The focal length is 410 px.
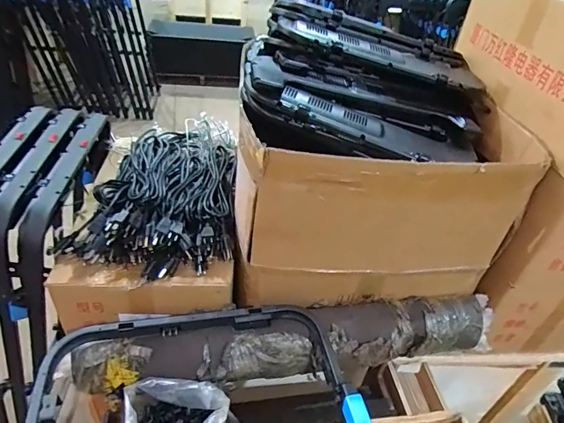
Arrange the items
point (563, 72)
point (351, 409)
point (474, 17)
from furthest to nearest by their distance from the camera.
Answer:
point (474, 17) → point (563, 72) → point (351, 409)

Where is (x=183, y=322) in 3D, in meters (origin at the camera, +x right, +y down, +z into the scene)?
(-0.183, 0.206, 0.762)

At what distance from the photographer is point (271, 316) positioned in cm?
80.6

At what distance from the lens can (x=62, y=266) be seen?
795mm

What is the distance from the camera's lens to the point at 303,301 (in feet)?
2.904

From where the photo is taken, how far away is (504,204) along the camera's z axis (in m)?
0.778

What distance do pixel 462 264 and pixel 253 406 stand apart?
1.864ft

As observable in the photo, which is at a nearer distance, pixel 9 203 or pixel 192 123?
pixel 9 203

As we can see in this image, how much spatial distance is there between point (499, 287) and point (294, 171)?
22.63 inches

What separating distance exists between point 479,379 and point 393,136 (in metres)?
0.888

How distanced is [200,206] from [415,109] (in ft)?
1.650

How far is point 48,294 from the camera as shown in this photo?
2.560 feet

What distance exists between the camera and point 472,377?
125.0 centimetres

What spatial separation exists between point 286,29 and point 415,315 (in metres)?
0.668

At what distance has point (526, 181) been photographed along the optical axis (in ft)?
2.452

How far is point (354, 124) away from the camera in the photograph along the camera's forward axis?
0.763 meters

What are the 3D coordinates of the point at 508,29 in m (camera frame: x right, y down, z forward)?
(0.488, -0.392, 0.883)

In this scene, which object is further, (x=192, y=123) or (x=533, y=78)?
(x=192, y=123)

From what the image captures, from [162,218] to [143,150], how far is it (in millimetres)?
266

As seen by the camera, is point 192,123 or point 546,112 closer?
point 546,112

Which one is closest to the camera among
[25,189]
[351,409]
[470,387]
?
[351,409]

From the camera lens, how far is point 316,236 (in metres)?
0.779

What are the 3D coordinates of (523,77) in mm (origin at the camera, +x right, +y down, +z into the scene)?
(493, -275, 839)
